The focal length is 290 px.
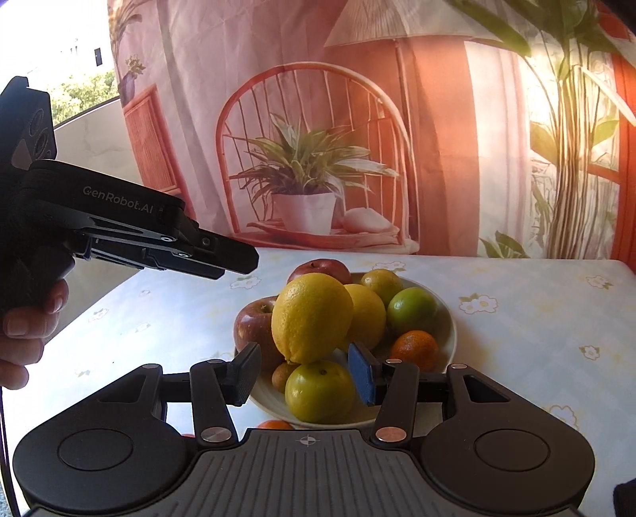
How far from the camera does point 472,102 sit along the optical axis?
0.344 meters

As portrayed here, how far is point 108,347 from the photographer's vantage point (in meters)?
0.343

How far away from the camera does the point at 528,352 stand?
206mm

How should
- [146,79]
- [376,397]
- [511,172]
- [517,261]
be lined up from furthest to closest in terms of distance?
[146,79] > [511,172] > [517,261] > [376,397]

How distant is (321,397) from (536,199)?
46.7 cm

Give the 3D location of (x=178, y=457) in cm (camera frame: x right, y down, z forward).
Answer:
(-2.5, 3.6, 4.8)

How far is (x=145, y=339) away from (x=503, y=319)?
16.60 inches

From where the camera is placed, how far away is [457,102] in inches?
13.99

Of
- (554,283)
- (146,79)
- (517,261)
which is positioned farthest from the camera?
(146,79)

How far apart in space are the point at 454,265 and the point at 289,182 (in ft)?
1.144

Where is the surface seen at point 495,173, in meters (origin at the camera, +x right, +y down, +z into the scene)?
(0.313, -0.168, 0.390)

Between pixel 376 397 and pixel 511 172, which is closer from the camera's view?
pixel 376 397

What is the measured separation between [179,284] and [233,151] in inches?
12.05

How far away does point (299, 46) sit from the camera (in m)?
0.401

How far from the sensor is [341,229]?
560 millimetres

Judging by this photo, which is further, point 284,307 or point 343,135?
point 343,135

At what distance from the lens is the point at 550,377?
175 millimetres

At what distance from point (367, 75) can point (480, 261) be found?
333 millimetres

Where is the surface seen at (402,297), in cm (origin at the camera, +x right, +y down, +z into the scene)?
(8.5, 1.7, 24.5)

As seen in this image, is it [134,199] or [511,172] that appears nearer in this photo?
[134,199]

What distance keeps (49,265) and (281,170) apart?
495 mm

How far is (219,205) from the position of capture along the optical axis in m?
0.689

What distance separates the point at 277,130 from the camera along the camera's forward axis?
513 millimetres
